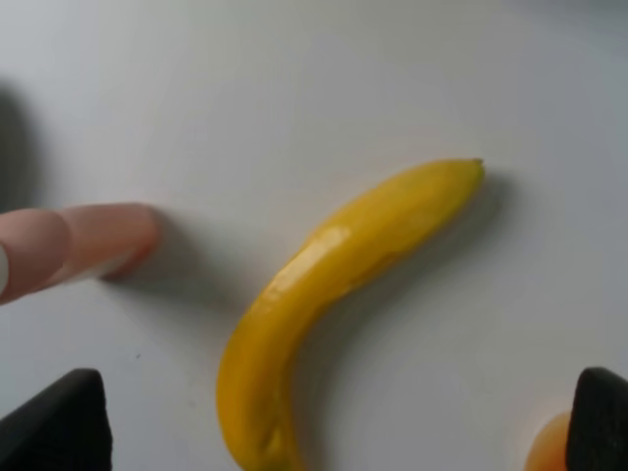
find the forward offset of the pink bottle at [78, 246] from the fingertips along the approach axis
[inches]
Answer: approx. 4.9 inches
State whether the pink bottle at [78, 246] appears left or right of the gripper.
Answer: left
